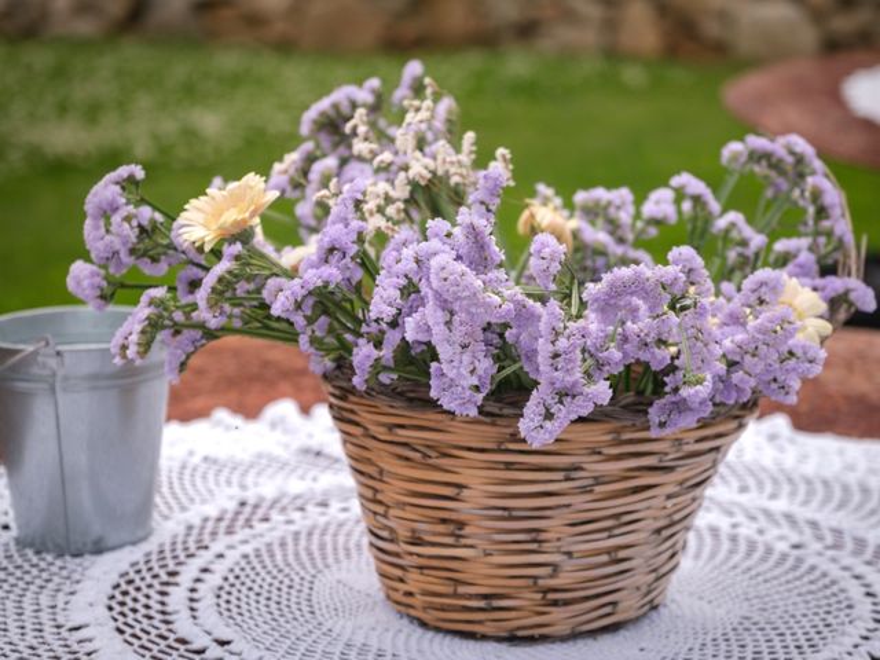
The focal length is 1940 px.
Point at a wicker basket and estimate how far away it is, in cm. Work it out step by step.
Location: (521, 512)
Edges: (360, 503), (686, 524)
Apparent size = √((686 - 360)² + (524 - 503)²) = 327 px
Physical size ≈ 22.2 cm
Distance from the camera = focal length × physical size / apparent size = 1940 × 22.2 / 327 = 131.7 cm
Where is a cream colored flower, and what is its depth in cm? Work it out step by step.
Location: (224, 211)
Edges: (180, 235), (272, 190)
Apparent size = √((272 - 180)² + (235 - 190)²) = 102 px
Physical size ≈ 6.9 cm
Distance from the camera = focal length × physical size / apparent size = 1940 × 6.9 / 102 = 131.2 cm
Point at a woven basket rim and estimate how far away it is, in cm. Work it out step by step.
Location: (513, 402)
Edges: (323, 381), (756, 406)
Apparent size = √((756 - 323)² + (406 - 381)²) = 434 px
Physical size ≈ 28.4 cm
Distance from the camera = focal length × physical size / apparent size = 1940 × 28.4 / 434 = 126.9 cm
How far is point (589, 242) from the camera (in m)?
1.514
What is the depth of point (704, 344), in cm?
126.1
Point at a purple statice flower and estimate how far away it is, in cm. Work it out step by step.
Location: (461, 333)
Edges: (454, 256), (465, 414)
Apparent size = √((465 - 454)² + (414 - 256)²) = 158 px
Physical size ≈ 9.8 cm
Distance from the camera = focal length × physical size / apparent size = 1940 × 9.8 / 158 = 120.3 cm
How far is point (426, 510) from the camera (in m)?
1.321
